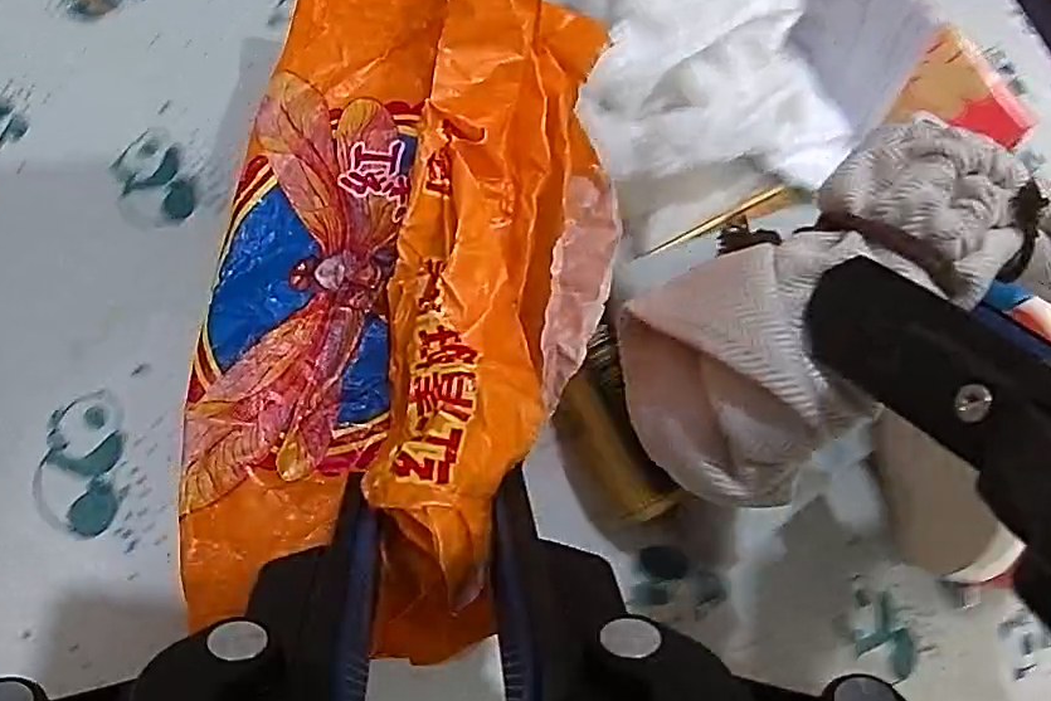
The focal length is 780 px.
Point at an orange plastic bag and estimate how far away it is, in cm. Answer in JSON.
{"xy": [412, 283], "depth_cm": 12.6}
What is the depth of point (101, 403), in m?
0.17
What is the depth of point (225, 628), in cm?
7.9
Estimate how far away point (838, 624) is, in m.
0.16
